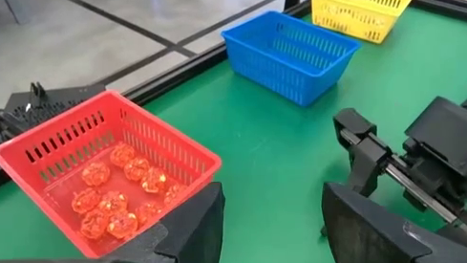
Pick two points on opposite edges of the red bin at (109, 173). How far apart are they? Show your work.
Real size ≈ 11.7 cm
Edge pixels: (46, 215), (156, 117)
Apparent size = sqrt((156 - 46)^2 + (215 - 117)^2) = 147 px
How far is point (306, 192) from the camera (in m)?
0.307
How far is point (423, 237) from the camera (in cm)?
6.5
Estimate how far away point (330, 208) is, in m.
0.095
